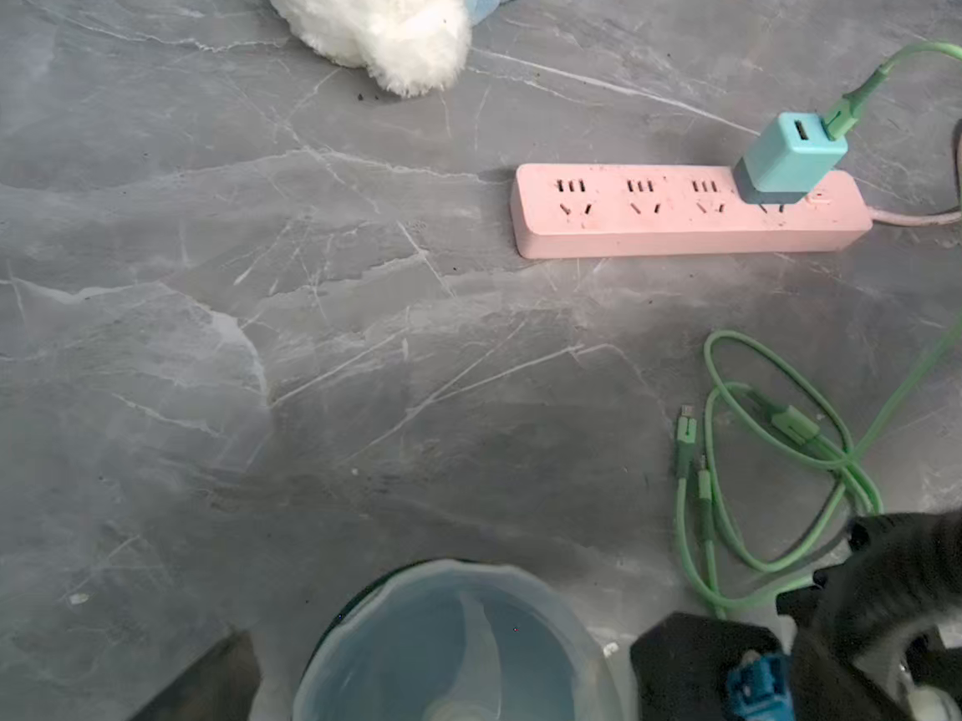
Prompt: Is there more horizontal room between the teal charger and the right edge of the photo than between it and the left edge?
Response: No.

Prompt: Suppose the pink power strip gets towed away from the teal charger. Which side of the pink power strip is at the front, left or right?
Response: Left.

